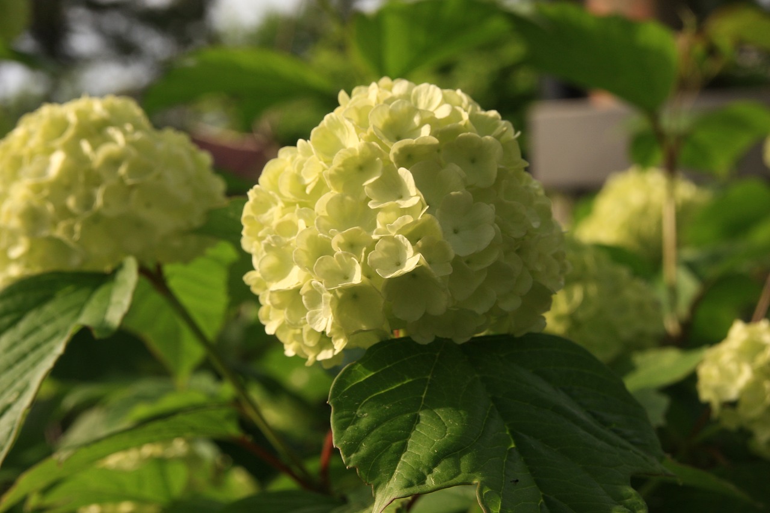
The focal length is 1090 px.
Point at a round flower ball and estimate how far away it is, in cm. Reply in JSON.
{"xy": [401, 225], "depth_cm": 22.3}
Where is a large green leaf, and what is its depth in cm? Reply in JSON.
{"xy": [494, 424], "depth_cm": 22.7}
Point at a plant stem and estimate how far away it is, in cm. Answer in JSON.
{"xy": [231, 379], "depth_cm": 30.0}
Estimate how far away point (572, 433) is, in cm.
22.8
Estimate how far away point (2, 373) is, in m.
0.266
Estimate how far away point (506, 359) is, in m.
0.243
